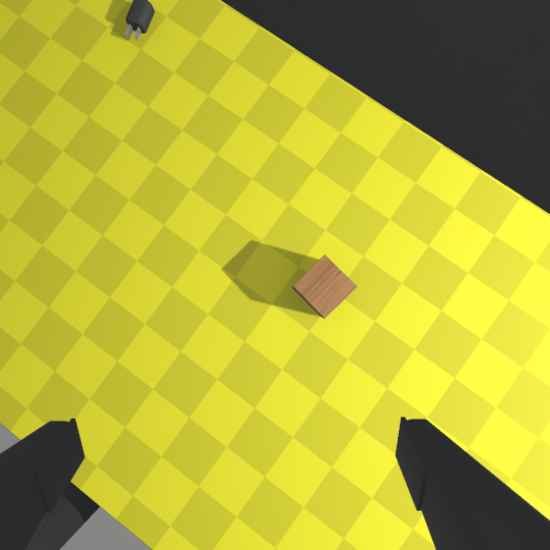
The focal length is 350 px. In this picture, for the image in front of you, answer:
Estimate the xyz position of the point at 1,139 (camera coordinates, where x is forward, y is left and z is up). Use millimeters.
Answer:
(467, 364, 180)

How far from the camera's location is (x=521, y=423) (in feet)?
1.34

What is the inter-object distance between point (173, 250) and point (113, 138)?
0.558 feet

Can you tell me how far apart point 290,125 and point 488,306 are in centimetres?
33.2

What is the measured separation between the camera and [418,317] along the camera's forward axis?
42.4cm

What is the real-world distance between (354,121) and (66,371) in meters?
0.48

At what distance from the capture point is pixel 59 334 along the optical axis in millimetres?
442

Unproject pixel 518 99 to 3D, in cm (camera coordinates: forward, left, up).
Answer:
(64.4, -44.6, 32.1)

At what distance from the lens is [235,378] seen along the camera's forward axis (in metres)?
0.43

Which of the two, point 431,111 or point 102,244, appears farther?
point 431,111

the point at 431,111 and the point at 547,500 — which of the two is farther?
the point at 431,111

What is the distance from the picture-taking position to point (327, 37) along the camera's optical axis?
0.81 m

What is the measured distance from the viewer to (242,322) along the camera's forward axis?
1.421 ft

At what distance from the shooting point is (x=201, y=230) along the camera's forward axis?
44.5 centimetres

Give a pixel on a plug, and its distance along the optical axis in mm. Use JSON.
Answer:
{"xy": [139, 17], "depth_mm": 450}

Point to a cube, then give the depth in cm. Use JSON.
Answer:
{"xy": [324, 287], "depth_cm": 38.2}

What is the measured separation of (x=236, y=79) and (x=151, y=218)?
0.21 metres

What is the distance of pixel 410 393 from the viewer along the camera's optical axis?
1.369 ft
